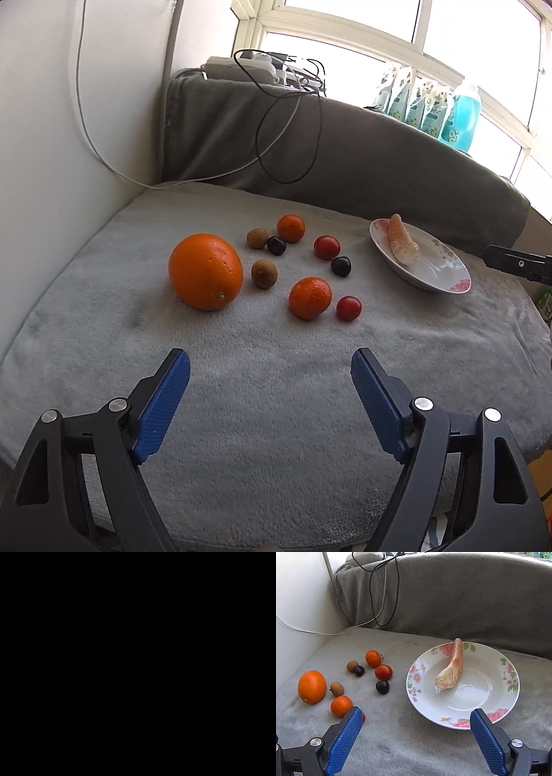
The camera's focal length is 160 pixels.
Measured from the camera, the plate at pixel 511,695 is 20.1 centimetres away.
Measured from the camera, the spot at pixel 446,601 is 33.1 centimetres away.
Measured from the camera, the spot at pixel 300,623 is 38.9 centimetres away.
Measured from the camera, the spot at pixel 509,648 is 31.7 centimetres away.
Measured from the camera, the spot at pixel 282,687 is 35.3 centimetres away.
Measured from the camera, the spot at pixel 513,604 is 25.8 centimetres away.
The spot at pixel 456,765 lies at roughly 17.0 centimetres from the camera.
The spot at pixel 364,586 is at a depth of 39.9 centimetres.
